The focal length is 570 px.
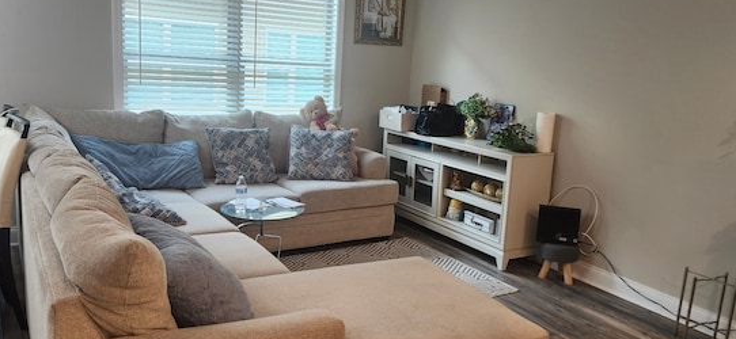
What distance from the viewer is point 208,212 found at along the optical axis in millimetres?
3224

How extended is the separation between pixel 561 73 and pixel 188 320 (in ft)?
10.0

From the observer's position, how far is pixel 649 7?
3231 millimetres

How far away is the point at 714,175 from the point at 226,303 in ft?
8.63

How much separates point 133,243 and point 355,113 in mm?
3821

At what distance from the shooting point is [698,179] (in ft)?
10.0

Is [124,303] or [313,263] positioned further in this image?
[313,263]

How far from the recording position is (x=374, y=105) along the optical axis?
16.7 feet

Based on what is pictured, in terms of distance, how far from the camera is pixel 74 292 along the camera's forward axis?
4.25ft

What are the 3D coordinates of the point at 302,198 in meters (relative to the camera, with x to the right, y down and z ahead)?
(-0.43, 0.19, 3.79)

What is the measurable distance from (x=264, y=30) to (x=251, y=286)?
282 centimetres

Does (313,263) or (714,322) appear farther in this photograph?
(313,263)

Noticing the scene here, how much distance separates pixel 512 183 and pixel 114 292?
9.34 ft

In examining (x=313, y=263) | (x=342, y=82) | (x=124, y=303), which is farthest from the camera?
(x=342, y=82)

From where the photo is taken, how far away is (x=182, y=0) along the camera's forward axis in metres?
4.10

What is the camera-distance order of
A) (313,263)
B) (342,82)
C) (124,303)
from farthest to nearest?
(342,82), (313,263), (124,303)

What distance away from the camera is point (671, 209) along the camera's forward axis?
10.4 feet

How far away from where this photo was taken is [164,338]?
4.38 ft

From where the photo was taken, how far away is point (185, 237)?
1.84 meters

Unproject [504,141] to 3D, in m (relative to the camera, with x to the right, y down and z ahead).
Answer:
(0.92, -0.19, 3.86)

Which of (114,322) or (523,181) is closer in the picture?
(114,322)

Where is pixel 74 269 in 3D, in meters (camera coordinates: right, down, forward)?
(-0.66, 0.23, 1.30)

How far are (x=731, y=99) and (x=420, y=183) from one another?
220cm
